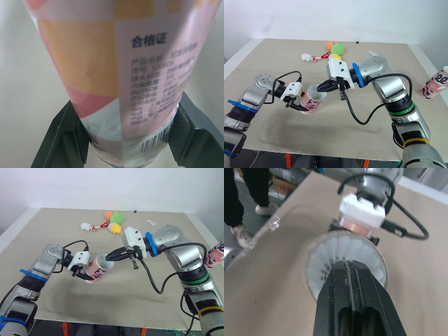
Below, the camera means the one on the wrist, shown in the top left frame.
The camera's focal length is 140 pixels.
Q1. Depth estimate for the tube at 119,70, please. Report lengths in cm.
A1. Approx. 4.7 centimeters.

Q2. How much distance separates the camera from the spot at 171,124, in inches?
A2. Approx. 2.6 inches.

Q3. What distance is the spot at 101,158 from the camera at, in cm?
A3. Approx. 7.8 centimeters.

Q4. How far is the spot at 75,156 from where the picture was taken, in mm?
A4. Approx. 64 millimeters.

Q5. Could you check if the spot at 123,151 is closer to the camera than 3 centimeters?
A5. No.

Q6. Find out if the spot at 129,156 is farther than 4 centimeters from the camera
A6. Yes.

